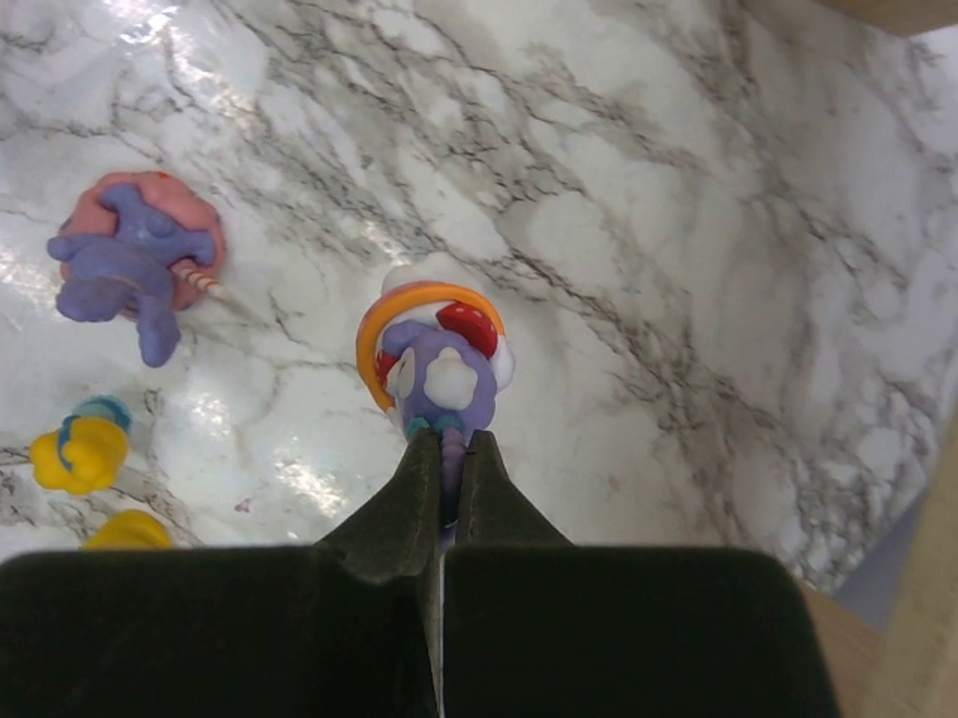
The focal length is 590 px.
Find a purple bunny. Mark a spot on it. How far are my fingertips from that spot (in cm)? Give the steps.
Where the fingertips would meet: at (458, 439), depth ≈ 14.9 cm
Purple bunny: at (440, 382), depth ≈ 15.4 cm
Ahead = object depth − fingertip depth = 15.4 − 14.9 = 0.5 cm
Right of the fingertips ≈ -0.5 cm
Down from the fingertips ≈ -1.4 cm
Total distance = √(ahead² + right² + down²) = √(0.5² + (-0.5)² + (-1.4)²) = 1.6 cm
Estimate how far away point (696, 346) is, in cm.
37.8
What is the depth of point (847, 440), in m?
0.450
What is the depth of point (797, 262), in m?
0.391
